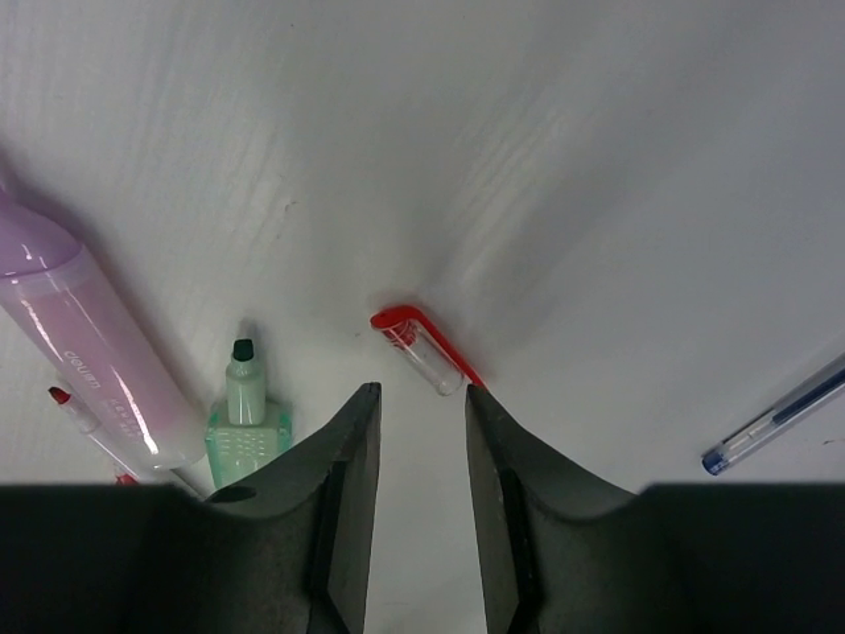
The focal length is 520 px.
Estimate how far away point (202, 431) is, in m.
0.165
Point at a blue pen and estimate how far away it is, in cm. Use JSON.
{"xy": [779, 420], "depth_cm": 20.4}
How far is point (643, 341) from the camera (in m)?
0.169
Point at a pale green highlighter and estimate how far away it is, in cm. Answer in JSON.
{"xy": [244, 403], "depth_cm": 15.3}
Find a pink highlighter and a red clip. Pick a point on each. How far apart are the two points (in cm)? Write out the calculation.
Pink highlighter: pixel (79, 344), depth ≈ 12.9 cm
Red clip: pixel (425, 346), depth ≈ 15.4 cm
Gap across the image ≈ 8.7 cm
Depth gap = 15.4 - 12.9 = 2.5 cm
Total distance = sqrt(gap across the image^2 + depth gap^2) = sqrt(8.7^2 + 2.5^2) = 9.1 cm
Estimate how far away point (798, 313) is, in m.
0.169
